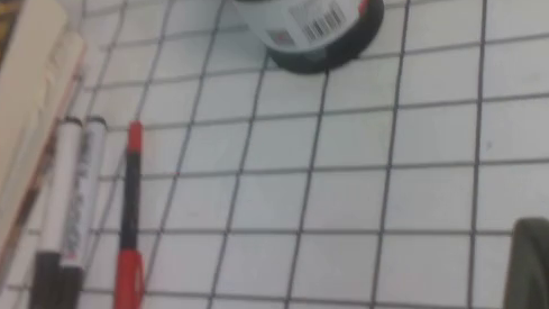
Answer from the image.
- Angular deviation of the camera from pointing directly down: 40°
